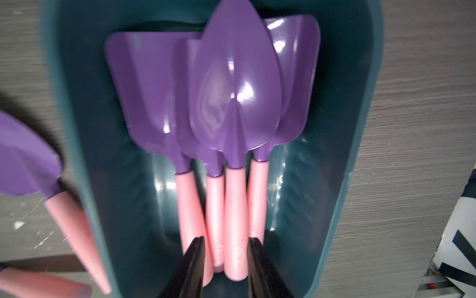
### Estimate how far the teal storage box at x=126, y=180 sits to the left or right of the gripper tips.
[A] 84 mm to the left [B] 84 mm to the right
A

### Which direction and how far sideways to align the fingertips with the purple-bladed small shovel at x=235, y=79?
3 mm to the right

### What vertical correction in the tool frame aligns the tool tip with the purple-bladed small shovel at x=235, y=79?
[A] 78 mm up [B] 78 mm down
A

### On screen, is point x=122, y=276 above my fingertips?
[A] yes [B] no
B

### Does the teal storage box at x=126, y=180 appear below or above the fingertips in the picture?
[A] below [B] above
B

